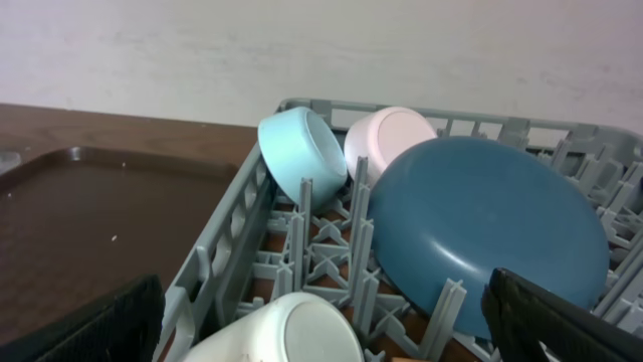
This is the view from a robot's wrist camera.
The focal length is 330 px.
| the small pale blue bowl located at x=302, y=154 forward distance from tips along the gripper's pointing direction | 23 centimetres |
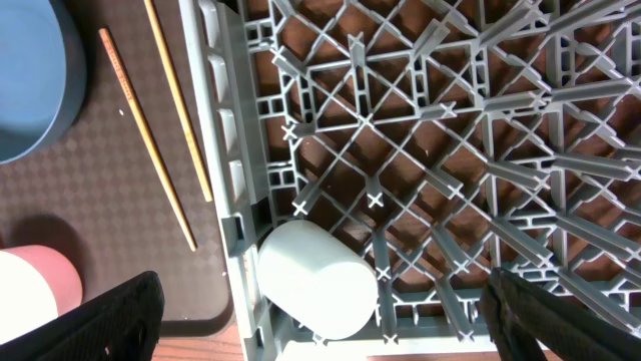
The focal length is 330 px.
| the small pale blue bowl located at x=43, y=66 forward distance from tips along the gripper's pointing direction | 28 centimetres |
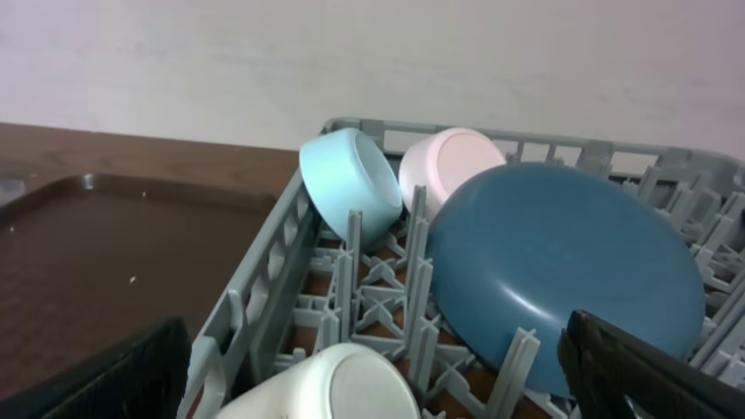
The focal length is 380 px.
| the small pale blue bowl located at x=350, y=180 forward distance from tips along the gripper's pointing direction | 23 centimetres |
